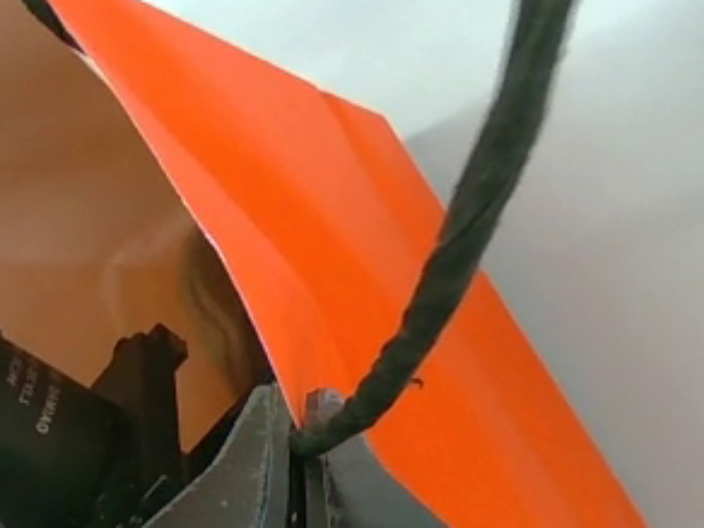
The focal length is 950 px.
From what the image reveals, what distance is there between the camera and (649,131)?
0.385 metres

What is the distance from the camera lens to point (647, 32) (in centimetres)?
39.5

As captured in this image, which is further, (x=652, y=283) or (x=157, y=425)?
(x=652, y=283)

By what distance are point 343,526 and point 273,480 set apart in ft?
0.053

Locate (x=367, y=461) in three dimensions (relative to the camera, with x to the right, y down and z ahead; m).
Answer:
(0.002, 0.023, 0.109)

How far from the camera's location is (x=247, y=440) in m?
0.117

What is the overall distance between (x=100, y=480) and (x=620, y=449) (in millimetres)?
229

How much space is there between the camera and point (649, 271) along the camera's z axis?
37.2cm

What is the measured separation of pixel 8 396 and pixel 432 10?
1.002ft

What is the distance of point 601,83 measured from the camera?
39.7cm

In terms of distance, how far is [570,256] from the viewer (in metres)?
0.385

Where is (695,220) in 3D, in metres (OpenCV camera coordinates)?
(0.132, -0.016, 0.370)

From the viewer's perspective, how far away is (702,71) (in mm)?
383

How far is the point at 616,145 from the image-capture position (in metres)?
0.389

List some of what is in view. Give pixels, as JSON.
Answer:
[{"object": "black cord handle", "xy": [490, 172]}]
